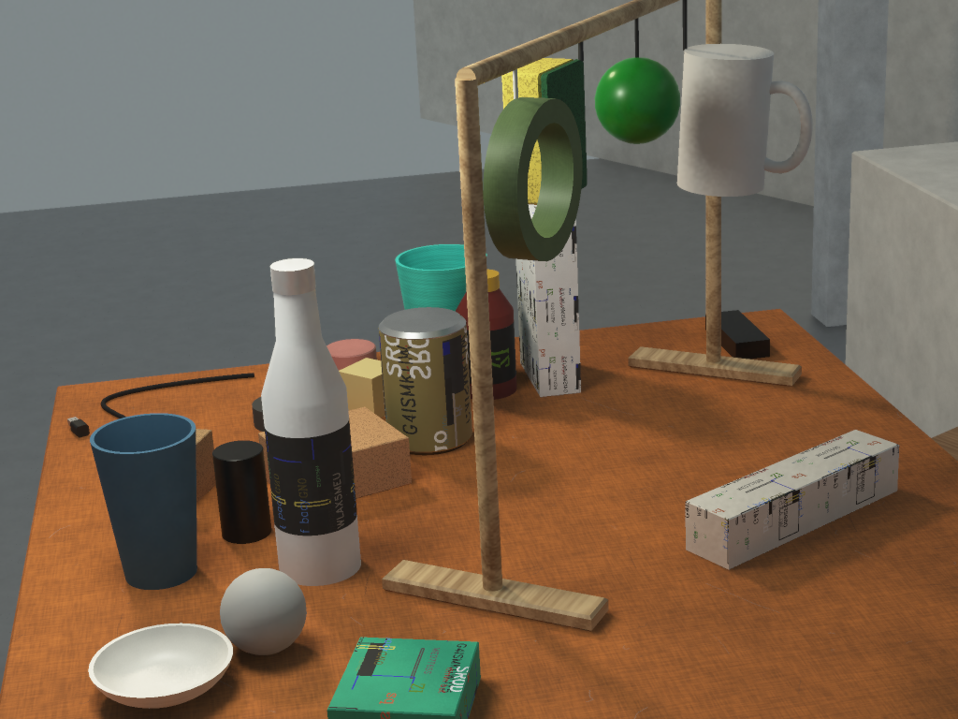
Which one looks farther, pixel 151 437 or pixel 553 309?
pixel 553 309

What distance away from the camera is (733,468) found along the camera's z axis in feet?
4.29

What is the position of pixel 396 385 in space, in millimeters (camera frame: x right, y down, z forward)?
(-69, 22, 1346)

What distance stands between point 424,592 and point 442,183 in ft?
15.56

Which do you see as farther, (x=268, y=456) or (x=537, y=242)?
(x=268, y=456)

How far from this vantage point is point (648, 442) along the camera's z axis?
1.36 metres

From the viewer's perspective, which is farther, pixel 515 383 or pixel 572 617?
pixel 515 383

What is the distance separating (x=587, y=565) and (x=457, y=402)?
0.798 feet

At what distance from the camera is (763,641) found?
1.05 m

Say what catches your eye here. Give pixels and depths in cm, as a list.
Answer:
- cup (151, 495): 112.6 cm

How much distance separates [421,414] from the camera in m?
1.35

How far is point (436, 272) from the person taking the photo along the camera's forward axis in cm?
147.7

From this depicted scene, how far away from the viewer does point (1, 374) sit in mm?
4128

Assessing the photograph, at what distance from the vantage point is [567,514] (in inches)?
48.90

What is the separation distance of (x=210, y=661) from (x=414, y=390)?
360 millimetres

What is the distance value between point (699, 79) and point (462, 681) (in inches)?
22.73

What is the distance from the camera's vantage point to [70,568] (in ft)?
3.93

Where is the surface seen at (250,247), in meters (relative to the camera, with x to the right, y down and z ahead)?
(-0.730, -0.357, 5.135)
